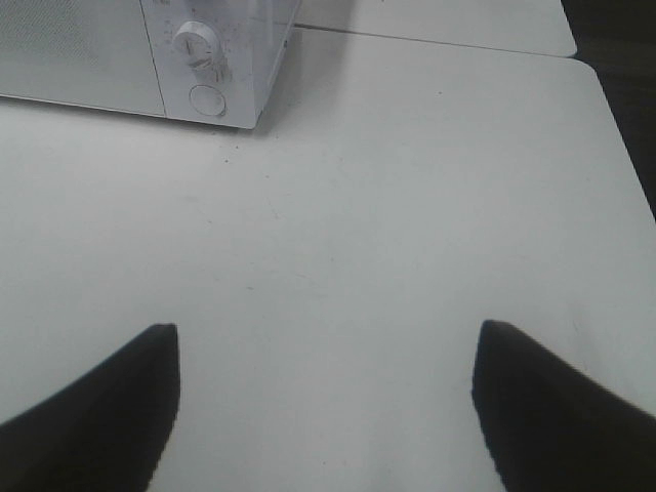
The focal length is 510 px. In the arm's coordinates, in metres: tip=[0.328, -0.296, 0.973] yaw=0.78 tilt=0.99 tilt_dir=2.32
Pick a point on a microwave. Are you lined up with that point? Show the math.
Microwave: pixel (190, 60)
Where the gripper would land if lowered vertically: below the image
Error right in the image: about -0.106 m
Error up in the image: about 0.341 m
Image right, in the arm's axes = (cos(yaw), sin(yaw)) = (cos(0.78), sin(0.78)) = (0.711, 0.703)
Image up, in the arm's axes = (-sin(yaw), cos(yaw)) = (-0.703, 0.711)
Move = error right * image right + error up * image up = -0.106 * (0.711, 0.703) + 0.341 * (-0.703, 0.711) = (-0.315, 0.168) m
New position = tip + move = (0.328, -0.296) + (-0.315, 0.168) = (0.013, -0.128) m
Length of the move = sqrt((-0.315)^2 + 0.168^2) = 0.357 m
Lined up (within 0.02 m)? 0.357 >= 0.02, so no
